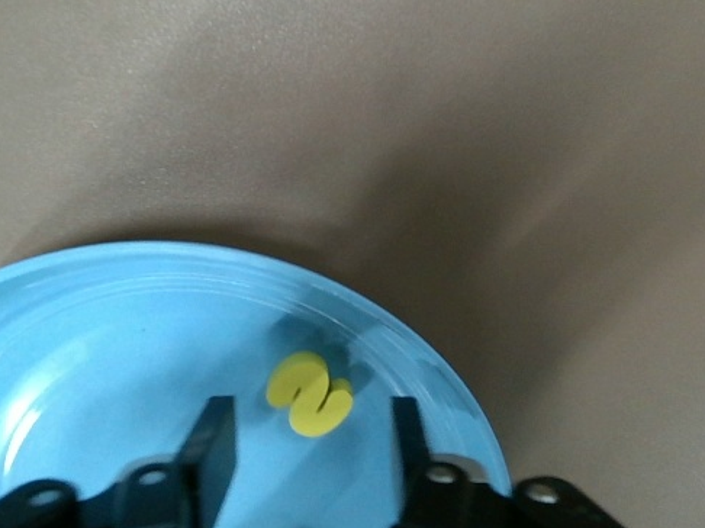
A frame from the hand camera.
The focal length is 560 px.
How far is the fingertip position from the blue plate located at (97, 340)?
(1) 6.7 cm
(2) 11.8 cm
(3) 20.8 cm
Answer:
1
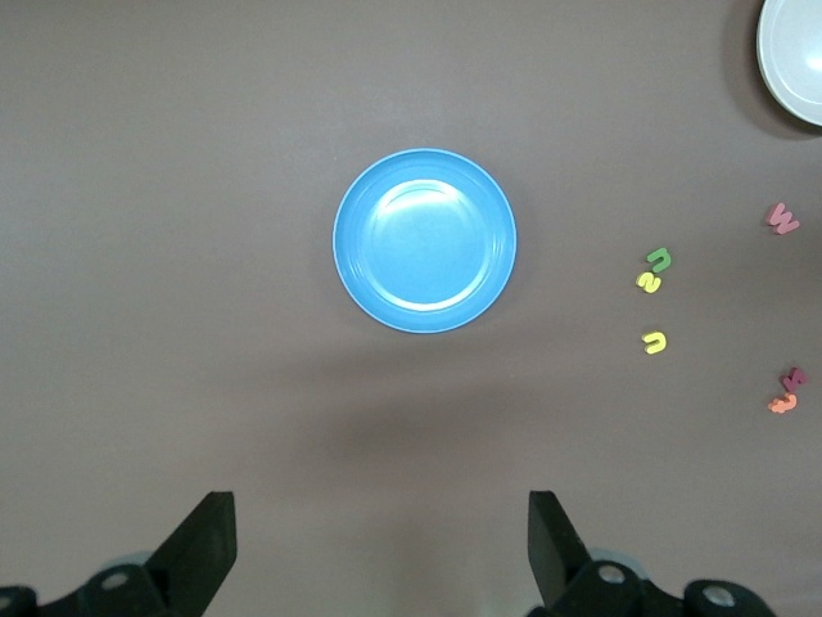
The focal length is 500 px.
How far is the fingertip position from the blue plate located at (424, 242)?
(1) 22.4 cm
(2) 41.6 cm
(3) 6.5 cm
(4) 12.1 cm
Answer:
2
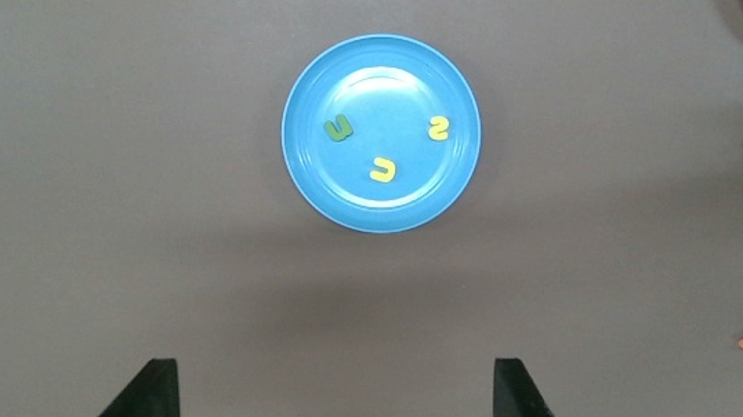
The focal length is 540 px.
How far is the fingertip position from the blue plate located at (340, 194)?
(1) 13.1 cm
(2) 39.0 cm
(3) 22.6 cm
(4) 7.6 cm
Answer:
2
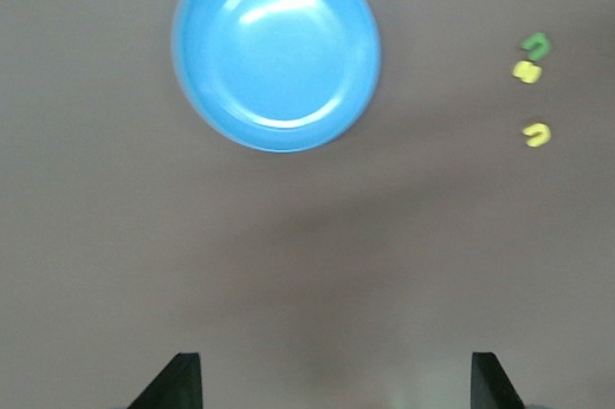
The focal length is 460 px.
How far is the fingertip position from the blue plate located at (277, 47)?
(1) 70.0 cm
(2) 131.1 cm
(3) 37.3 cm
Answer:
3
